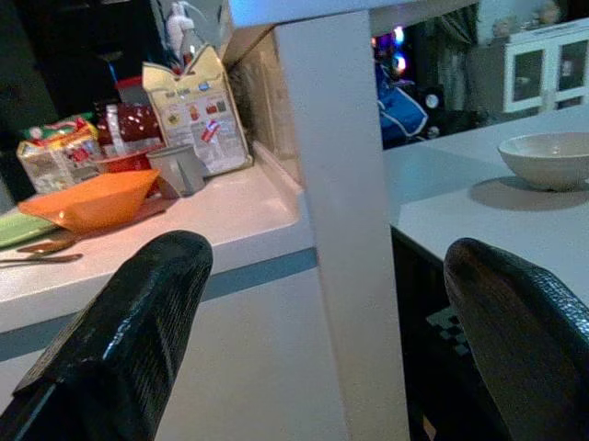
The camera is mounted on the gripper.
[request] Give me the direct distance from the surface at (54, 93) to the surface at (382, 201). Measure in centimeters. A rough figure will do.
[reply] ~82cm
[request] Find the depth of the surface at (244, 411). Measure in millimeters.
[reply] ~505mm
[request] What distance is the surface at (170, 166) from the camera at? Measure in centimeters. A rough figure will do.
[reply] ~60cm
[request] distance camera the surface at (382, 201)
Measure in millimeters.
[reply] ~428mm
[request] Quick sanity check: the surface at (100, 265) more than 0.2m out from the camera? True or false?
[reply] true
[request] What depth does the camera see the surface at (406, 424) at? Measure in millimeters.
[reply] ~586mm
